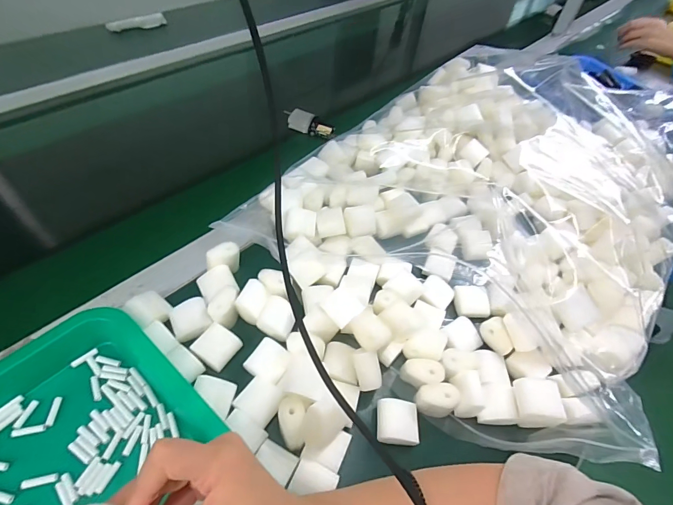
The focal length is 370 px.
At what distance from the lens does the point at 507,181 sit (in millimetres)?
541

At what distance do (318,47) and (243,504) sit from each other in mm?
1246

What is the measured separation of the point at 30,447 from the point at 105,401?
5.6 centimetres

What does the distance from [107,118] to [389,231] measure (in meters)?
0.682

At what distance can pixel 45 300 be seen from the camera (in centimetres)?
88.0

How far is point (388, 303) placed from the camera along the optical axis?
37.8 centimetres

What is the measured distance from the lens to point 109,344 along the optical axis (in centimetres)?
35.2

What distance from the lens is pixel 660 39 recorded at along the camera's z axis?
2.599 ft

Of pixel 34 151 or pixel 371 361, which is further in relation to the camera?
pixel 34 151

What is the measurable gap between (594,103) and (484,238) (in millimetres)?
311

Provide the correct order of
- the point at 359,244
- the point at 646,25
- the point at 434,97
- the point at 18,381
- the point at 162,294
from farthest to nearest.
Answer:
the point at 646,25
the point at 434,97
the point at 359,244
the point at 162,294
the point at 18,381

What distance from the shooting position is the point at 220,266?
15.76 inches

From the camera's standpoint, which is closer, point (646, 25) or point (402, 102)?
point (402, 102)

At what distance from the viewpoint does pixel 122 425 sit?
31.0 centimetres

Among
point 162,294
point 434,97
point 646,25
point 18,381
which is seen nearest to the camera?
point 18,381

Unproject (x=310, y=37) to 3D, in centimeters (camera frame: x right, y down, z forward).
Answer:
(-8.0, -66.2, 114.5)

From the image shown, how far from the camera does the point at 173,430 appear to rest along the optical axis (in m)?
0.314

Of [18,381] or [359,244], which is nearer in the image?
[18,381]

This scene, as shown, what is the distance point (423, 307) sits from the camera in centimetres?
40.0

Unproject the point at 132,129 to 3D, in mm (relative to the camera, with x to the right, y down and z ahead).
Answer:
(-461, -278, 842)

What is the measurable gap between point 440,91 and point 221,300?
49.9 cm

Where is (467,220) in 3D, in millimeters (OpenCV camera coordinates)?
(175, -43, 497)

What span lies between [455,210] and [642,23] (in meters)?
0.735
